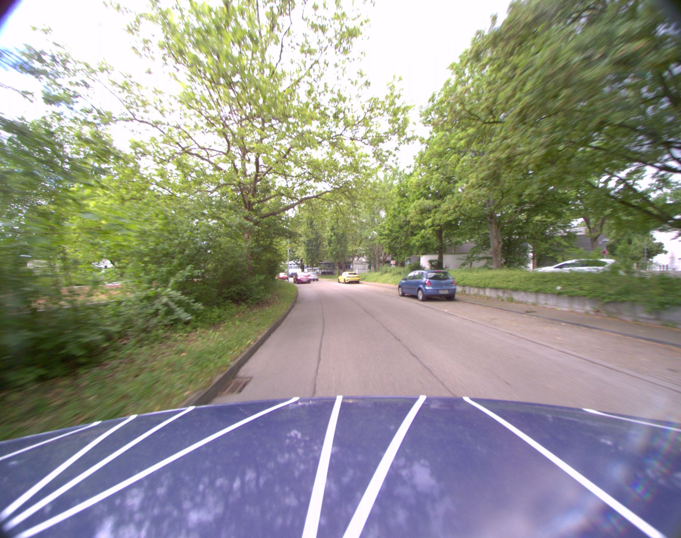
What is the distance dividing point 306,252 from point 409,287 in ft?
129

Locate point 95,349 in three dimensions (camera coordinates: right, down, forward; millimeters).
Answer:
(-3541, 1170, 3540)

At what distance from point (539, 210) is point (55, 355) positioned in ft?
80.0

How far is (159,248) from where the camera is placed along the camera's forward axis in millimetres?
5323

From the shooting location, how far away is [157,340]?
4998 millimetres

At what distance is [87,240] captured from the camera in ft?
8.94

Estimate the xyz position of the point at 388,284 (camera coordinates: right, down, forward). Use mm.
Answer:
(4975, 1681, 25803)

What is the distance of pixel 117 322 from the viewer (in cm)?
519

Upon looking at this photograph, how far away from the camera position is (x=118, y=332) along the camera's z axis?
14.9 feet

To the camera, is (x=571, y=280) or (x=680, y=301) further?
(x=571, y=280)

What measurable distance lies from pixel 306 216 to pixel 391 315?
13.8m

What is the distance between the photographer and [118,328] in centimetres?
437

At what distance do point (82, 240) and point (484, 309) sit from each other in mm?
11013

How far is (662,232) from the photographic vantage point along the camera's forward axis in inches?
288

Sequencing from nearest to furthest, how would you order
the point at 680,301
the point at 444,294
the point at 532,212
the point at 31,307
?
the point at 31,307, the point at 680,301, the point at 444,294, the point at 532,212

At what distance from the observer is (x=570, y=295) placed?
7739mm

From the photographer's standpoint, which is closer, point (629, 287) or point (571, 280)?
point (629, 287)

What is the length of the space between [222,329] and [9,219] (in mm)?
4300

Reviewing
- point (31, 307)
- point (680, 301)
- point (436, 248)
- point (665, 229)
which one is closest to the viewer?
point (31, 307)

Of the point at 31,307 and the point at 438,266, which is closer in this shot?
the point at 31,307

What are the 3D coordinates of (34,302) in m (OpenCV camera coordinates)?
(-3.99, 0.43, 3.19)

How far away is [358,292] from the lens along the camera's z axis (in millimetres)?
19351

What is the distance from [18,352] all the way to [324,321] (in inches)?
254
